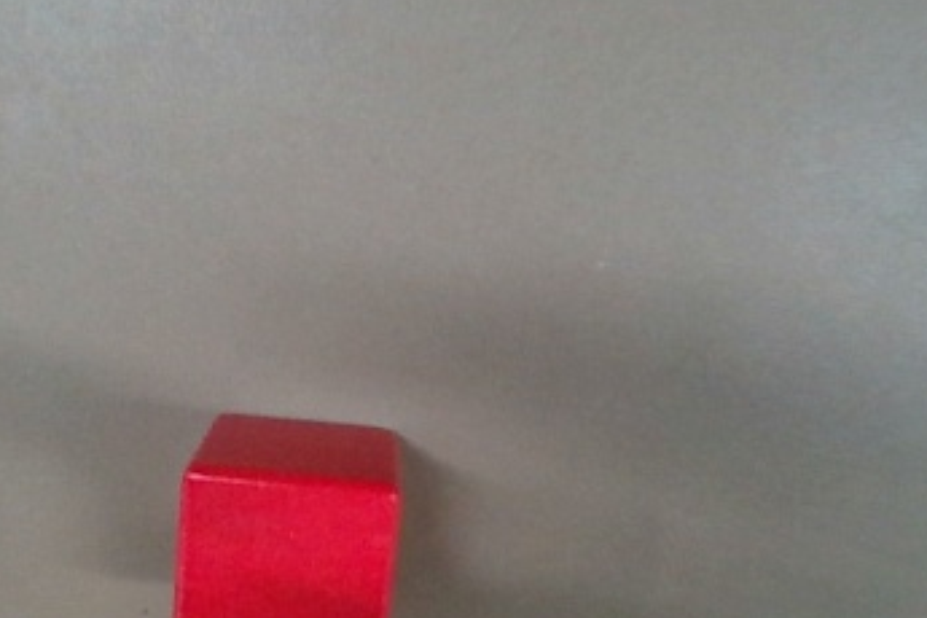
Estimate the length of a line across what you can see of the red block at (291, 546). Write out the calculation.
True size ≈ 4.7 cm
Edges: (180, 536), (394, 556)
Size in the image = √((394 − 180)² + (556 − 536)²) = 215 px
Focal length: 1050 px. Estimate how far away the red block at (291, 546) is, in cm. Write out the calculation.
Distance from the camera = focal length × true size ÷ size in the image = 1050 × 4.7 ÷ 215 = 23.0 cm
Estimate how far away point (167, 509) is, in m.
0.279
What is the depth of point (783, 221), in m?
0.262
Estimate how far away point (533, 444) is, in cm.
27.5
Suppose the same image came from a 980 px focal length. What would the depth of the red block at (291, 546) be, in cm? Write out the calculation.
Distance from the camera = focal length × true size ÷ size in the image = 980 × 4.7 ÷ 215 = 21.4 cm
